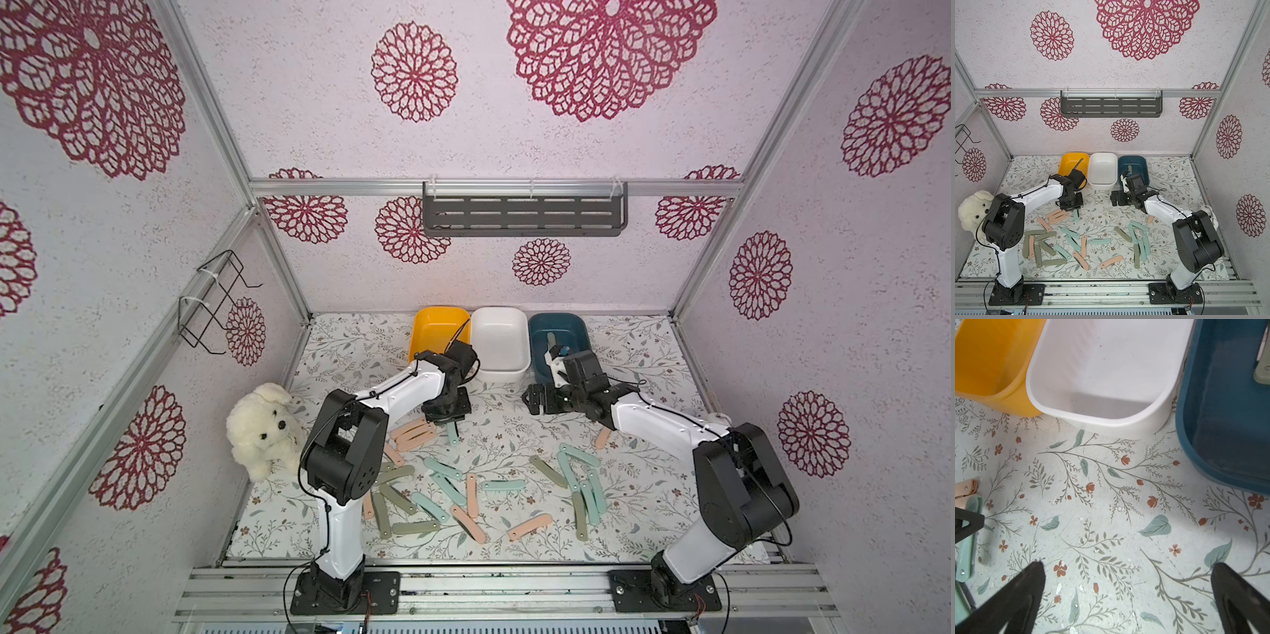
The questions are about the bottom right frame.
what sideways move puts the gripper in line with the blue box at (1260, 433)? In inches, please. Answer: Right by 5.1 in
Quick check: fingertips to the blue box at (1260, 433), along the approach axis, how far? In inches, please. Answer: About 4.3 in
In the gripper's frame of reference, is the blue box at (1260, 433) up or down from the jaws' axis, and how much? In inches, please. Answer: Up by 1.7 in
